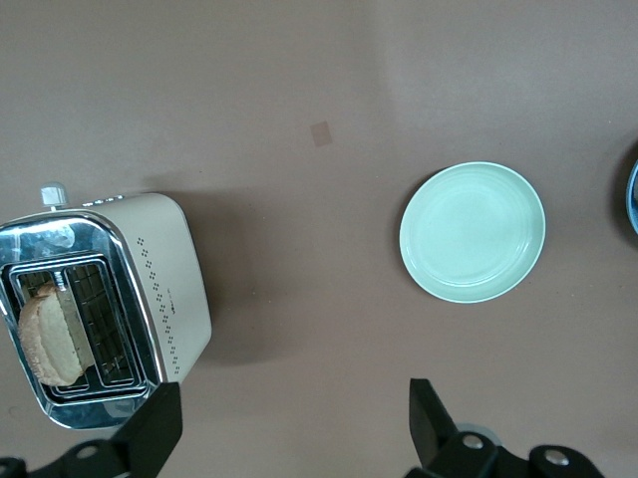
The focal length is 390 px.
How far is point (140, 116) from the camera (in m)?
0.528
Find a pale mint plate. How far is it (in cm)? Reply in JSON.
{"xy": [473, 224], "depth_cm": 54.3}
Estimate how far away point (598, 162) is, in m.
0.524
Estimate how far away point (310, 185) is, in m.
0.543
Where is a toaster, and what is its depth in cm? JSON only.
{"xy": [121, 251], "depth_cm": 38.5}
